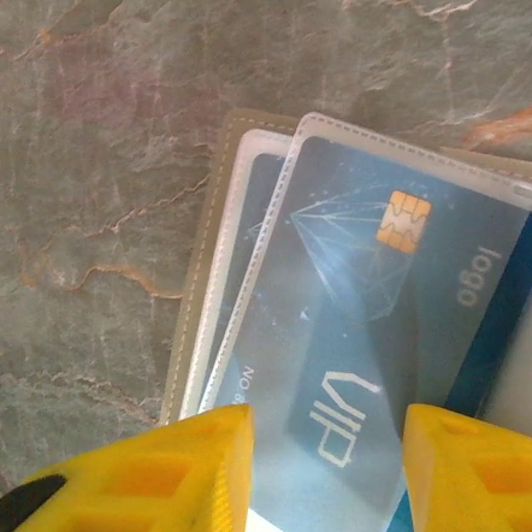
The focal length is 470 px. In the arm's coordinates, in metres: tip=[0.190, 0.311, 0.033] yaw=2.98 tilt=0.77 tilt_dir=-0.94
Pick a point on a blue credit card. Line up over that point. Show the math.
Blue credit card: at (421, 291)
Going straight down, the gripper lands at: (352, 417)
Gap right in the image ≈ 0.016 m
Gap up in the image ≈ 0.027 m
Image right, in the arm's axes = (cos(yaw), sin(yaw)) = (cos(2.98), sin(2.98)) = (-0.987, 0.161)
Image up, in the arm's axes = (-sin(yaw), cos(yaw)) = (-0.161, -0.987)
Move = gap right * image right + gap up * image up = 0.016 * (-0.987, 0.161) + 0.027 * (-0.161, -0.987) = (-0.020, -0.024) m
Target = tip + move = (0.190, 0.311) + (-0.020, -0.024) = (0.170, 0.287) m
Distance to move = sqrt((-0.020)^2 + (-0.024)^2) = 0.031 m
Already lined up (within 0.02 m)? 0.031 >= 0.02, so no
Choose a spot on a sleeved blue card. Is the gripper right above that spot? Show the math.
Sleeved blue card: at (327, 477)
Going straight down, the gripper lands at: (352, 417)
Gap right in the image ≈ -0.007 m
Gap up in the image ≈ -0.015 m
Image right, in the arm's axes = (cos(yaw), sin(yaw)) = (cos(2.98), sin(2.98)) = (-0.987, 0.161)
Image up, in the arm's axes = (-sin(yaw), cos(yaw)) = (-0.161, -0.987)
Move = gap right * image right + gap up * image up = -0.007 * (-0.987, 0.161) + (-0.015) * (-0.161, -0.987) = (0.009, 0.014) m
Target = tip + move = (0.190, 0.311) + (0.009, 0.014) = (0.199, 0.325) m
Distance to move = sqrt(0.009^2 + 0.014^2) = 0.017 m
Lined up (within 0.02 m)? 0.017 < 0.02, so yes
